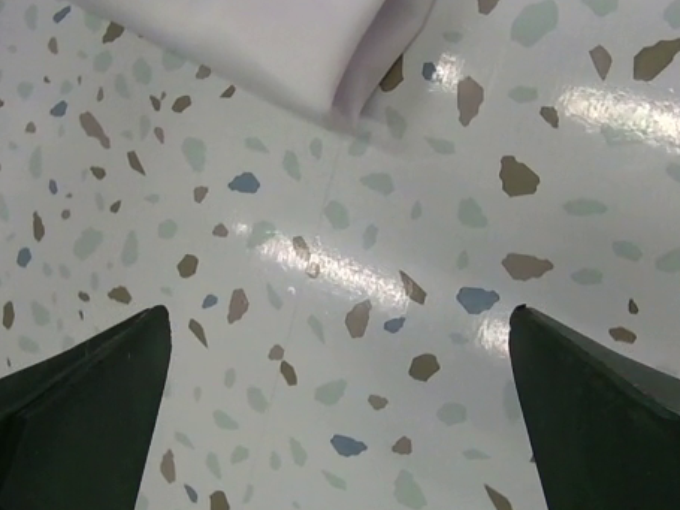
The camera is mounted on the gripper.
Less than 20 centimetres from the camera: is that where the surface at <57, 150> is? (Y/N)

N

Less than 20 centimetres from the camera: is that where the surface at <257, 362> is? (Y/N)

N

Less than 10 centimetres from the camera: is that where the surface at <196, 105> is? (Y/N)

N

